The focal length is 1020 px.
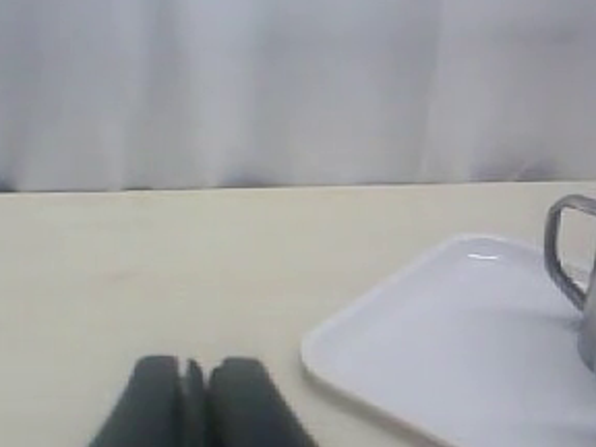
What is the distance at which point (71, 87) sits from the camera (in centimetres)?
67.4

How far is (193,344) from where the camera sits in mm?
545

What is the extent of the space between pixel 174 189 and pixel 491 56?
23.7 centimetres

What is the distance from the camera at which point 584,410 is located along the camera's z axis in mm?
506

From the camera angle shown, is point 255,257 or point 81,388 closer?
point 81,388

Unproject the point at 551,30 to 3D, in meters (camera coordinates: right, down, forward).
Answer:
(0.169, -0.130, 0.701)

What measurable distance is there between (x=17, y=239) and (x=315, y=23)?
0.791 ft

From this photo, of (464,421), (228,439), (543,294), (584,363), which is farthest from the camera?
(543,294)

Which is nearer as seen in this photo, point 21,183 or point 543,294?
point 543,294

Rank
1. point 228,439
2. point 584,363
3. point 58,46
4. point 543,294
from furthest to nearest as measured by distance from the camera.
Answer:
point 58,46 → point 543,294 → point 584,363 → point 228,439

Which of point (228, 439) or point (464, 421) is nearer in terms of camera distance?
point (228, 439)

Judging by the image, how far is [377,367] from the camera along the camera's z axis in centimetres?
53.1

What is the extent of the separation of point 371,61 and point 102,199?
20.9 cm

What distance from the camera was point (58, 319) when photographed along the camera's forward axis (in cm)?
56.2

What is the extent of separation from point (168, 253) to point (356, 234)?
0.410 feet

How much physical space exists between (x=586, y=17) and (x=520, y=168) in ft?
0.379

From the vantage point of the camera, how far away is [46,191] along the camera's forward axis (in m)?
0.710

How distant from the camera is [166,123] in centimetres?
69.6

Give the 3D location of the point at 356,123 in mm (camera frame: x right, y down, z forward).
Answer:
(41, -70, 716)

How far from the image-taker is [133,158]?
70.7 centimetres

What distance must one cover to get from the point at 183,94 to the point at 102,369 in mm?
234

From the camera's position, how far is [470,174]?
0.749 m

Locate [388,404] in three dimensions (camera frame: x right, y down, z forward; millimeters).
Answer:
(43, 87, 499)
